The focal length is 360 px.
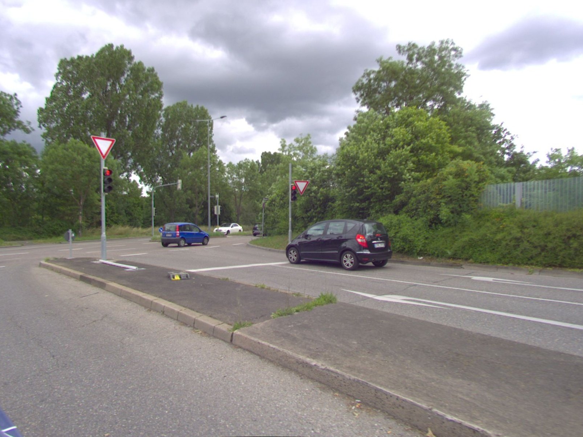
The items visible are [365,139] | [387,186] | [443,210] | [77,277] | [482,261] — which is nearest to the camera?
[77,277]

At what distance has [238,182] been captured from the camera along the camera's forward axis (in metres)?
58.2

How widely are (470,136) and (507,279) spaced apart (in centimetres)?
1422

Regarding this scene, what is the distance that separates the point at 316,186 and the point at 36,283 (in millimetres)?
15021

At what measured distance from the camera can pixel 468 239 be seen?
11811 mm

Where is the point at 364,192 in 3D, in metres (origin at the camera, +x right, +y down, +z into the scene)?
(3.24, -1.14, 16.49)

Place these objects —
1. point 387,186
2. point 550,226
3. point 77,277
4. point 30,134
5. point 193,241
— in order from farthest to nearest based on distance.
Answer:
1. point 30,134
2. point 193,241
3. point 387,186
4. point 550,226
5. point 77,277

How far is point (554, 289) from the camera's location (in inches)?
295

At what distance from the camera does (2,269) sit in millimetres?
11244

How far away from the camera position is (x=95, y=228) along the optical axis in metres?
49.2

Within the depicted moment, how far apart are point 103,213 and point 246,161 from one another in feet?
78.8

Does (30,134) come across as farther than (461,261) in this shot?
Yes

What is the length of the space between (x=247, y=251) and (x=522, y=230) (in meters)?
12.7

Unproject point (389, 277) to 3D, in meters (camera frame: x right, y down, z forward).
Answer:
(2.48, 1.46, 9.44)

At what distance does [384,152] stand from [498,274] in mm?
8453

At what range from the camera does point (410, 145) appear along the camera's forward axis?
17.0 m

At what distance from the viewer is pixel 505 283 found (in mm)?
8388

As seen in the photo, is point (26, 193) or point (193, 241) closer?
point (193, 241)

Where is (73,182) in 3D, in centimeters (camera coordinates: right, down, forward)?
(-2166, -342, 3472)

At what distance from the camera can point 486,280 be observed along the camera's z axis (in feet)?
28.6

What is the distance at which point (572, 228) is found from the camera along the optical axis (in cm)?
1020

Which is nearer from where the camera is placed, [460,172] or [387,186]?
[460,172]

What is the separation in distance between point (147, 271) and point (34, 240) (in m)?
29.4
